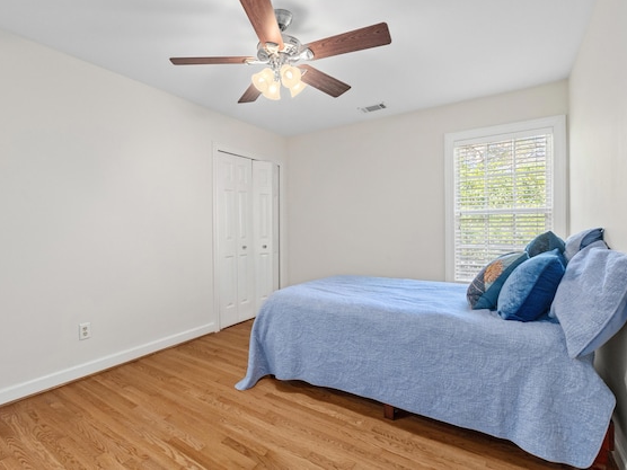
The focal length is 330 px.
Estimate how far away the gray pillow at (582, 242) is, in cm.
192.3
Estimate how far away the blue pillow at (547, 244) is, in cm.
208.8
